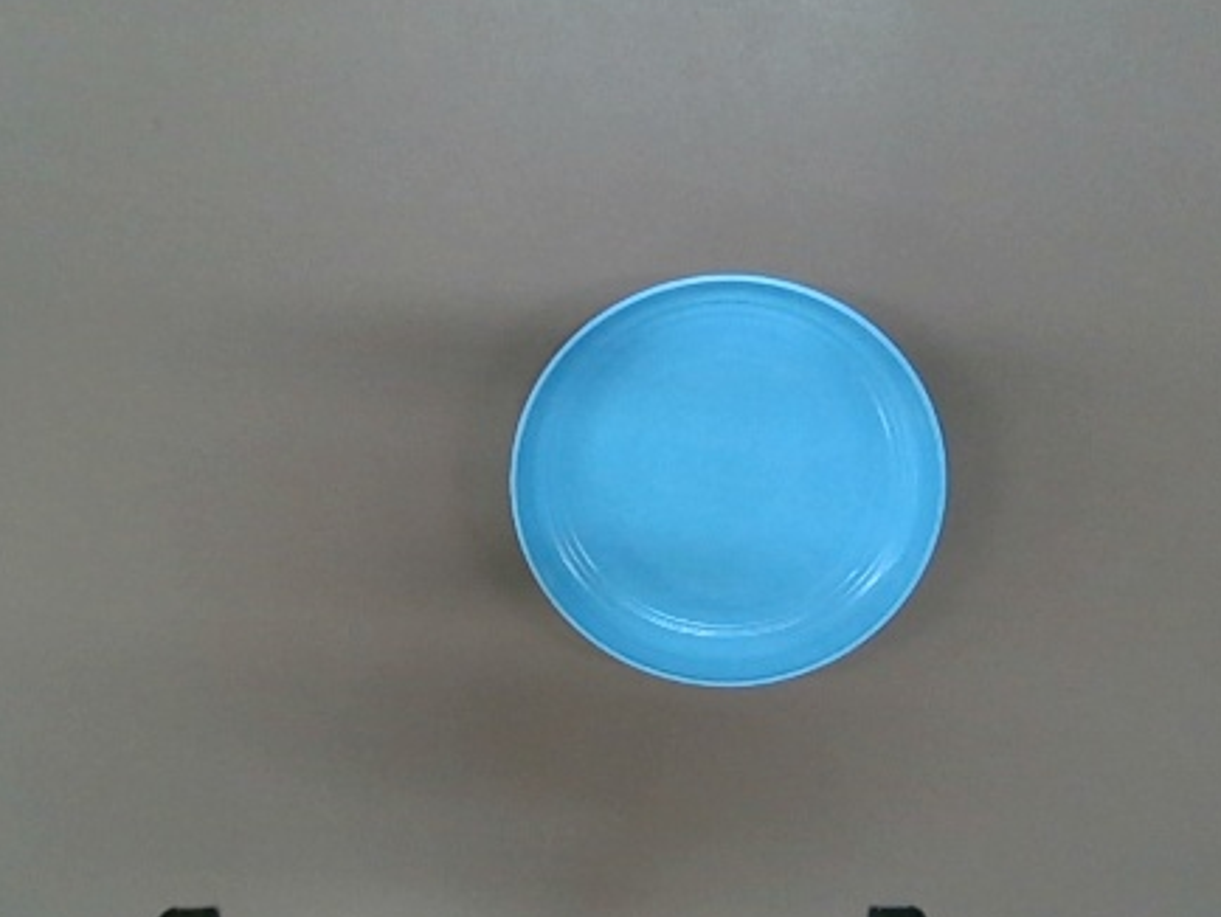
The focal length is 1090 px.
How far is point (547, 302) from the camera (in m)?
0.50
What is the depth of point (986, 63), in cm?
44.9
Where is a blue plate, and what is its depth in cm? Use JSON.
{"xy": [730, 448], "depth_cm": 51.0}
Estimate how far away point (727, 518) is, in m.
0.52
